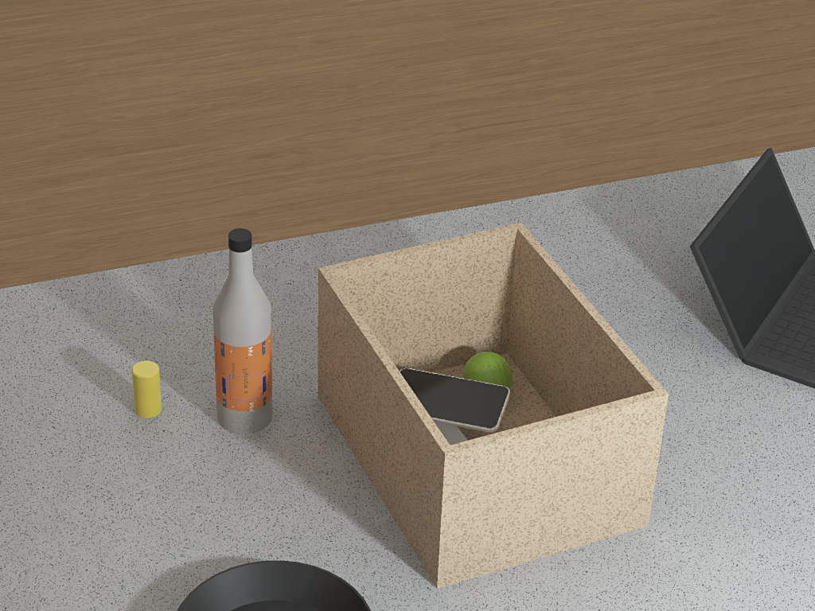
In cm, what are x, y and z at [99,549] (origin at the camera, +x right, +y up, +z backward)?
(-38.6, -30.6, -229.8)

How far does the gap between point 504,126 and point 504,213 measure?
59.27 inches

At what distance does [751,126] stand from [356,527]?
7.887ft

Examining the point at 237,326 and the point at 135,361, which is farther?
the point at 135,361

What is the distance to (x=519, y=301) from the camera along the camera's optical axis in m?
2.561

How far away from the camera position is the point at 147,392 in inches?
97.52

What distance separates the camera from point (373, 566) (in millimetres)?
2289

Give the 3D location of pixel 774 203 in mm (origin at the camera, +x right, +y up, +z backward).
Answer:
(556, 155, -2775)

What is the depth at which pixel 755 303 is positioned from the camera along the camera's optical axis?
2.684 m

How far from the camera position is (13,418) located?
2.496m

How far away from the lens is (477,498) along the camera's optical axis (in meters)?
2.198

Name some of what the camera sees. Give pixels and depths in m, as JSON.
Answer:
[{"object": "phone", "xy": [459, 399], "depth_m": 2.469}]

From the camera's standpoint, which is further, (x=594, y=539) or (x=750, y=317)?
(x=750, y=317)

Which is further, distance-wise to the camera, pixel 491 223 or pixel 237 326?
pixel 491 223

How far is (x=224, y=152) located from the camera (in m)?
4.281

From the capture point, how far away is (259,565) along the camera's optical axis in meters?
2.225

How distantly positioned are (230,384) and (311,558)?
0.278m

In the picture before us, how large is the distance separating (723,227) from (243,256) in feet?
2.404
